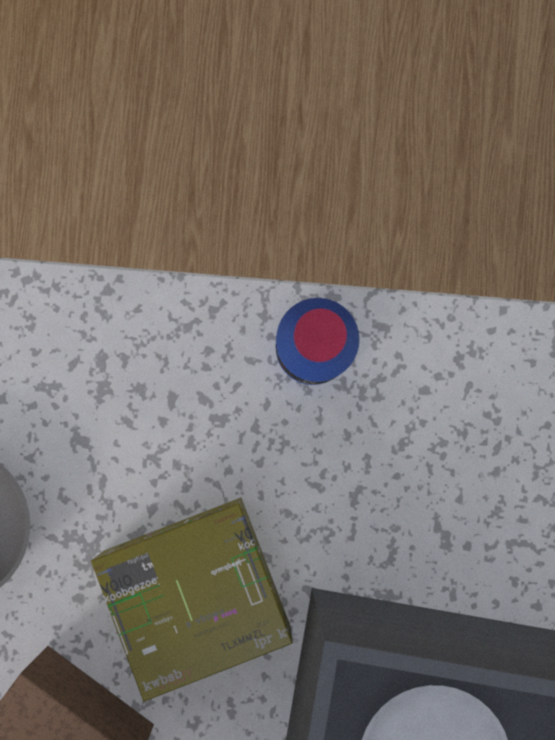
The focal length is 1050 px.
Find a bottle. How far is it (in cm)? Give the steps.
Location: (316, 341)
Endpoints: (317, 298), (317, 384)
Size in the image = 384 - 298 = 86 px
Actual size ~ 5.2 cm
Distance from the camera = focal length * actual size / size in the image = 1050 * 5.2 / 86 = 63.5 cm
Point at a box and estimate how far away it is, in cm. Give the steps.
Location: (192, 599)
Endpoints: (116, 628), (268, 569)
Size in the image = sqrt((268 - 116)**2 + (628 - 569)**2) = 163 px
Actual size ~ 10.0 cm
Distance from the camera = focal length * actual size / size in the image = 1050 * 10.0 / 163 = 64.4 cm
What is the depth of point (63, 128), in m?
1.36
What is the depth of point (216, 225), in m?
1.36
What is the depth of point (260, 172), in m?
1.36
